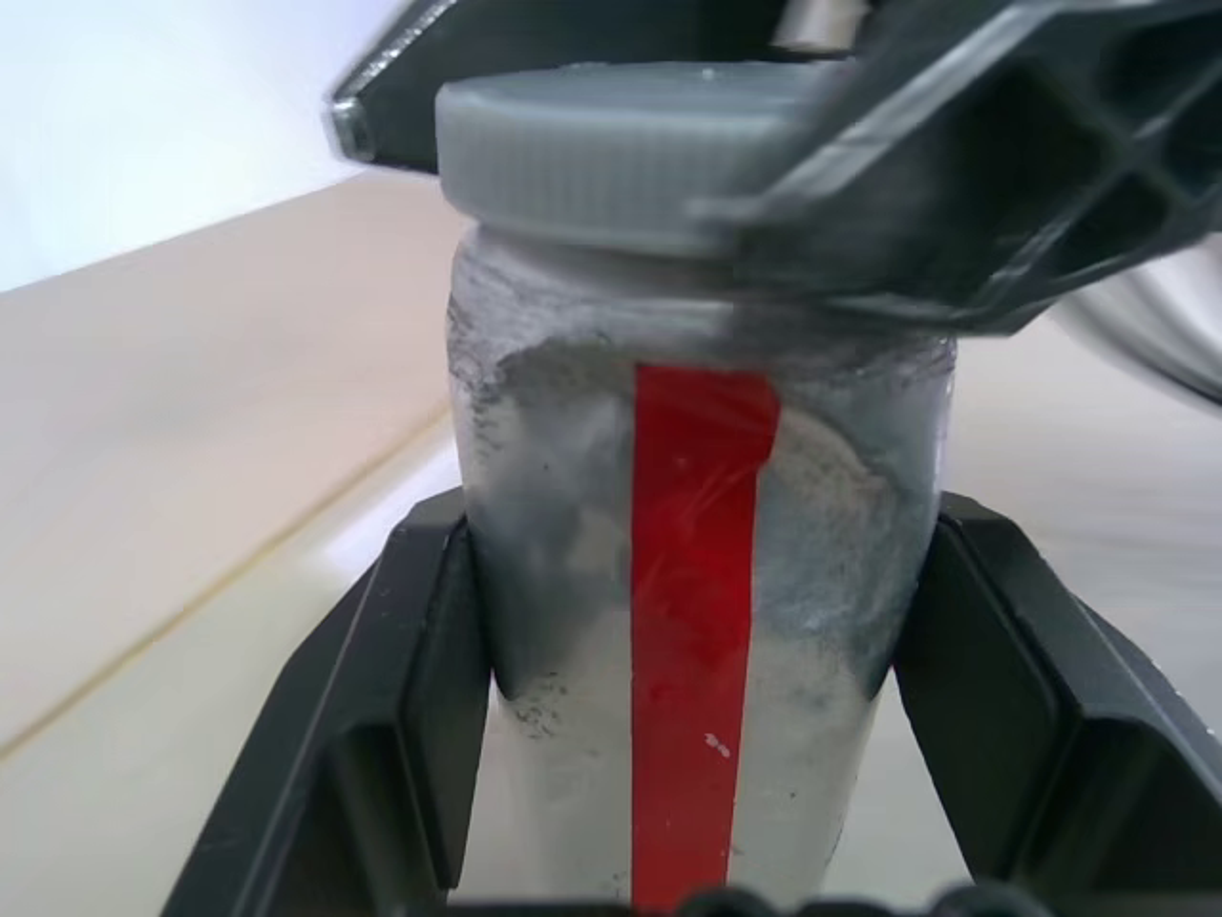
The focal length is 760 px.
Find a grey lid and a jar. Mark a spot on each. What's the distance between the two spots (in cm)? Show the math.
Grey lid: at (613, 159), depth ≈ 5.6 cm
Jar: at (697, 631), depth ≈ 7.1 cm
Difference in the image plane ≈ 4.0 cm
Depth difference = 7.1 - 5.6 = 1.5 cm
Total distance = √(difference in the image plane² + depth difference²) = √(4.0² + 1.5²) = 4.3 cm
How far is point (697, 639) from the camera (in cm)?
7.2
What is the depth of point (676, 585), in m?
0.069
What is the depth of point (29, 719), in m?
0.215
